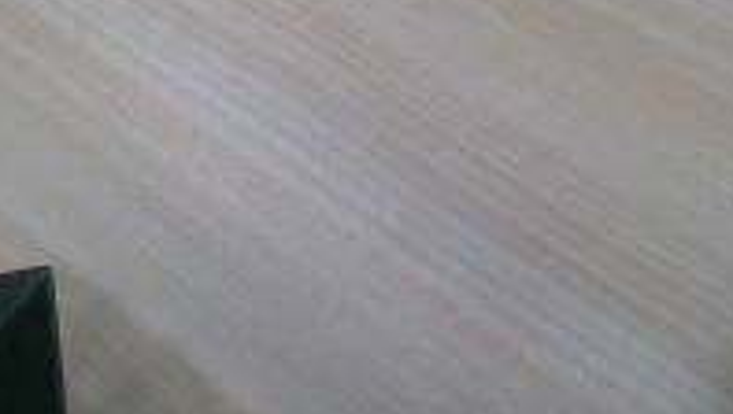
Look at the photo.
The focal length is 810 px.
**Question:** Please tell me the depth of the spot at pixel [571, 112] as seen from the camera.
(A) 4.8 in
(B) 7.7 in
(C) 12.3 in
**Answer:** A

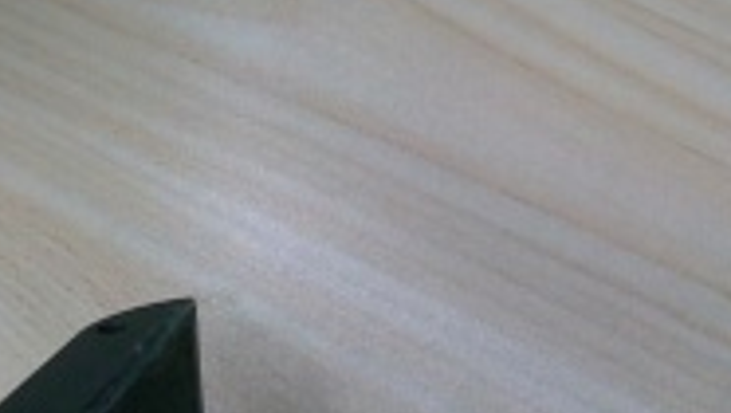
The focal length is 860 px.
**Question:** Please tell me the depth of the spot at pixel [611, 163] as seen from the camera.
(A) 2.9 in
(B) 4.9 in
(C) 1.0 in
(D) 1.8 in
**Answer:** B

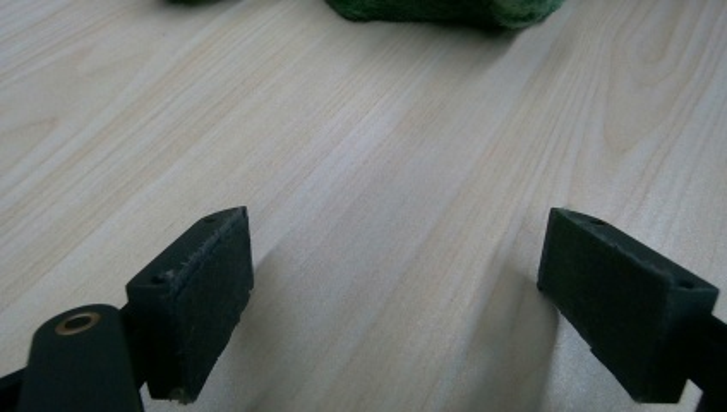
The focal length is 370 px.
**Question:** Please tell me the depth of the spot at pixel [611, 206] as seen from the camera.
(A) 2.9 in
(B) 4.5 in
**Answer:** B

